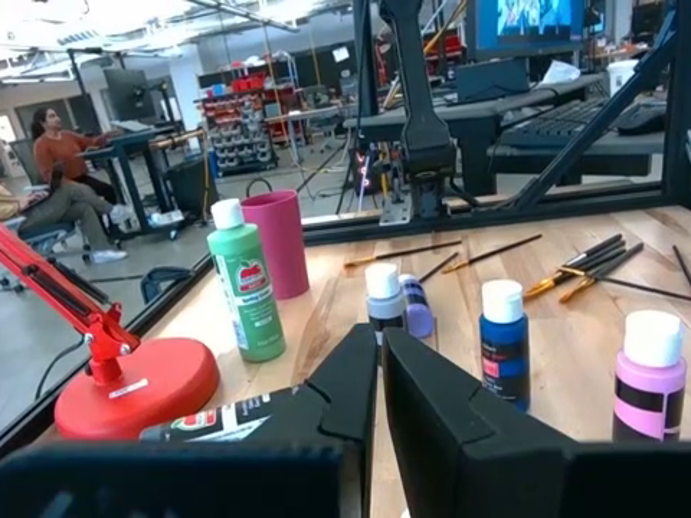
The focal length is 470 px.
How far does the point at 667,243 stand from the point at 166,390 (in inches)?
22.75

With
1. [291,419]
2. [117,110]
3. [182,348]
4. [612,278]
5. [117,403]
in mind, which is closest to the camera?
[291,419]

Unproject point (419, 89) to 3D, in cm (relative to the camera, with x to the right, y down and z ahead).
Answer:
(10.6, -24.3, 67.3)

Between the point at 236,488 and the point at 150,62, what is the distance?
4.890 metres

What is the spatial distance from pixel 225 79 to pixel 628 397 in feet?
14.800

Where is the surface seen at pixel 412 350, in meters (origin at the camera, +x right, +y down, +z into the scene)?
(0.013, 0.018, 0.091)

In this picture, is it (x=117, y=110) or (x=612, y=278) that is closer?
(x=612, y=278)

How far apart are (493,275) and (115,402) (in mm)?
439

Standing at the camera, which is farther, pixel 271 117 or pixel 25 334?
pixel 271 117

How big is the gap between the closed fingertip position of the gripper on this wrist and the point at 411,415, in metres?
0.030

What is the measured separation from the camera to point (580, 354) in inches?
16.54

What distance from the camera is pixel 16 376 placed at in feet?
6.826

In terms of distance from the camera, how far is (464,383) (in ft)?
0.248

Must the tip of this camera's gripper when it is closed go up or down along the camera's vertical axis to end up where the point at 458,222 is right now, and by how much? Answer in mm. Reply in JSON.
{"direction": "up", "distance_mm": 78}

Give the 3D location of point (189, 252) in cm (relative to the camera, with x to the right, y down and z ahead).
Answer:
(-102.0, -4.2, 301.8)

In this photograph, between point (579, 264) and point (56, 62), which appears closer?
point (579, 264)

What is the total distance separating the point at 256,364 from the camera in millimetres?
492

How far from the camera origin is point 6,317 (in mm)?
2695

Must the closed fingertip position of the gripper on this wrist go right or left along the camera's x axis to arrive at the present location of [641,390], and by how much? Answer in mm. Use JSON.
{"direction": "right", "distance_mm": 153}

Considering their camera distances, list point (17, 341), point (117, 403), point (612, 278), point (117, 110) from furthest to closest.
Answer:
1. point (117, 110)
2. point (17, 341)
3. point (612, 278)
4. point (117, 403)

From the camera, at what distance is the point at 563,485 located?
37mm

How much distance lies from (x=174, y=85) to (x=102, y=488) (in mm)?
4817

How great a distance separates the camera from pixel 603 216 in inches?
26.06

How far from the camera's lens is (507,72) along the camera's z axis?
1162mm

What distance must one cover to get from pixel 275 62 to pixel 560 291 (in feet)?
13.894

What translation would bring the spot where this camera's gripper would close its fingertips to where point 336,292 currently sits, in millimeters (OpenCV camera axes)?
(-20, 24, 494)

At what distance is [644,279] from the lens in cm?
50.8
